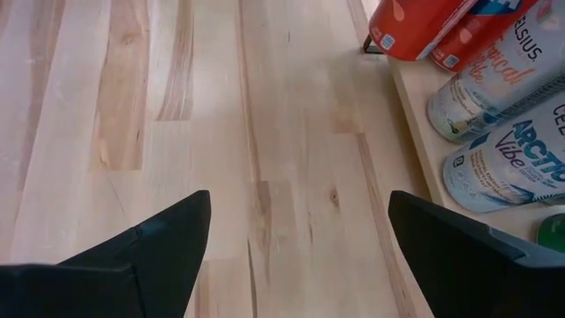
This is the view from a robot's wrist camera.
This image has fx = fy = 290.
How far back from the lens is the orange soda can located at [410, 23]?

Maybe 24.0 centimetres.

Tell me the sideways offset of the orange soda can located at [410, 23] relative to the end effector.

About 9.9 centimetres right, I think.

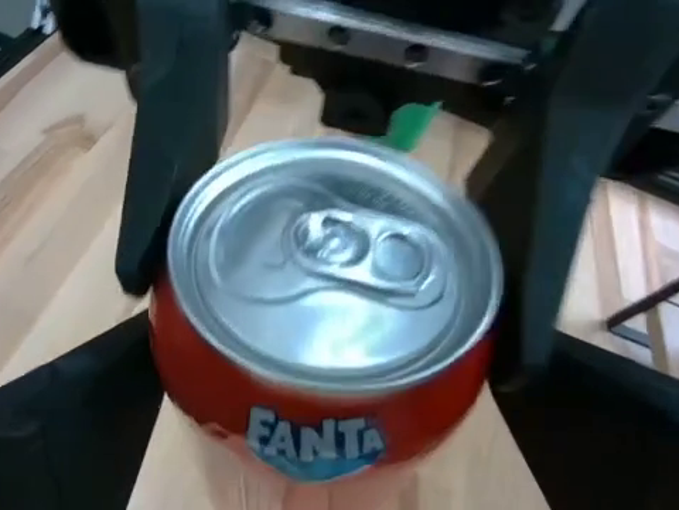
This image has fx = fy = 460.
How far back from the lens is the red fanta can?

Maybe 7.3 centimetres.

Tell me the sideways offset of the red fanta can relative to the end effector.

About 0.5 centimetres left, I think.

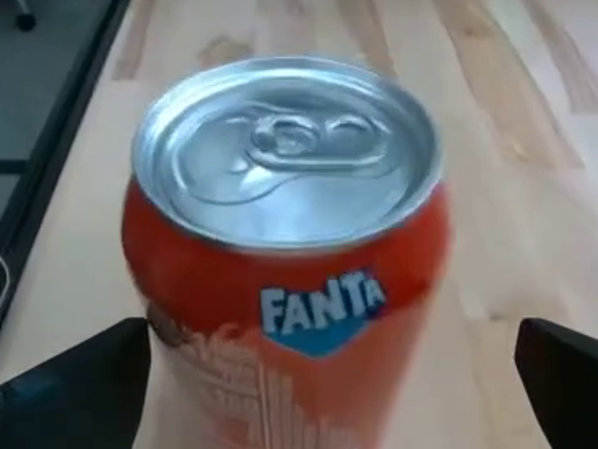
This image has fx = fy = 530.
How far back from the lens is the red soda can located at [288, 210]?

Maybe 8.4 centimetres.

Tell me the sideways offset of the red soda can relative to the end effector.

About 1.2 centimetres left, I think.

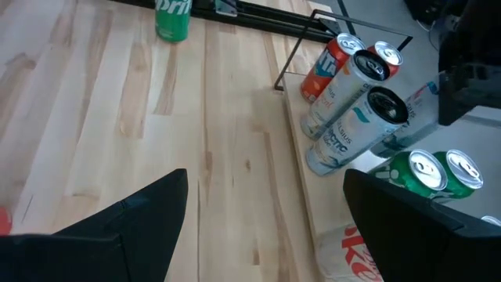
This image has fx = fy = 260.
How far back from the lens is the red can located at [345, 44]?

Maybe 40.0 centimetres.

Tell me the sideways offset of the red can located at [345, 44] relative to the end effector.

About 14.2 centimetres right, I think.

